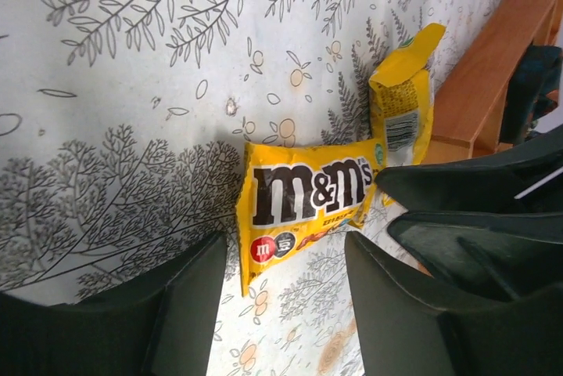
- Find the distance between the yellow candy bag located at (309, 187) and the camera. (Unit: centimetres) Format: JSON
- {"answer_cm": 15.4}
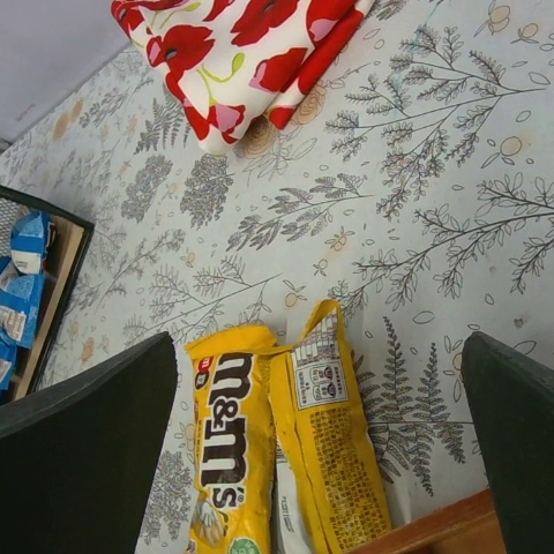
- Find the distance between the yellow candy bag located at (232, 416) and the camera. (Unit: centimetres) Format: JSON
- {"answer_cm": 25.2}
